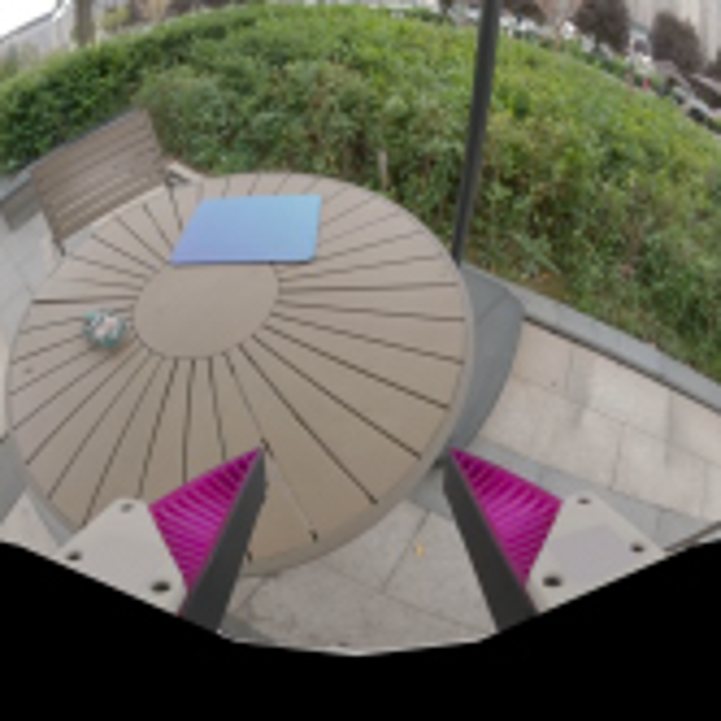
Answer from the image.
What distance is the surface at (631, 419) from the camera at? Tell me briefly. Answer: Roughly 1.33 meters.
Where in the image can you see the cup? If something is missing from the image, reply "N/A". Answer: N/A
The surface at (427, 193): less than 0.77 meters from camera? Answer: no
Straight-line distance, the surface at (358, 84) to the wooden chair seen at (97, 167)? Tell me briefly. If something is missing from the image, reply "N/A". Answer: Roughly 1.39 meters.
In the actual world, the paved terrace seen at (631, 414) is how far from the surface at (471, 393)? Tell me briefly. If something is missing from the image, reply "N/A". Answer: 0.82 meters
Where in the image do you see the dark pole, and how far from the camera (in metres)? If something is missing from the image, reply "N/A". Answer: (479, 89), 0.74 meters
